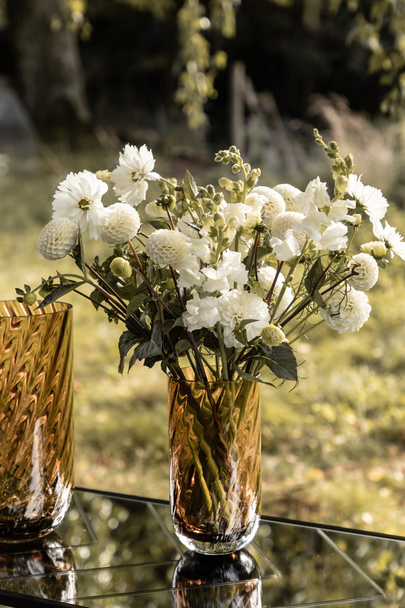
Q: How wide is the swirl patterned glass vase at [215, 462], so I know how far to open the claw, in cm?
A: 11.0 cm
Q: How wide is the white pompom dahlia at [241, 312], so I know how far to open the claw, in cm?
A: 6.6 cm
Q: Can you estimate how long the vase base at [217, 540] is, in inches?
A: 3.6 in
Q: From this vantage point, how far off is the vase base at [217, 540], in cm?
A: 122.3 cm
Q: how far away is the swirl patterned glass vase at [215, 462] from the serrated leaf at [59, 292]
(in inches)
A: 11.0 in
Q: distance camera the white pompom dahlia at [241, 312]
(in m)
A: 1.137 m
